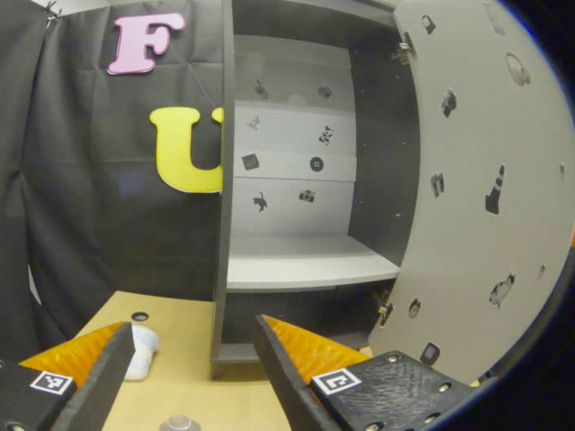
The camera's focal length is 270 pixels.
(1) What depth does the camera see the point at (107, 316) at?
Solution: ~0.680 m
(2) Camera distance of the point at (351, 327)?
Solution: ~0.643 m
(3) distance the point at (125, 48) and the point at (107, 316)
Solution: ~1.171 m
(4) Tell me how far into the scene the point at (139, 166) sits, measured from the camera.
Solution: ~0.759 m
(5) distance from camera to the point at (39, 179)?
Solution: ~0.616 m
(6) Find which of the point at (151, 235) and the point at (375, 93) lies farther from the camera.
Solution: the point at (151, 235)
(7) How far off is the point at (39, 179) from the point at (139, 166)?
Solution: ~0.418 m
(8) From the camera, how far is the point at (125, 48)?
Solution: ~0.662 m
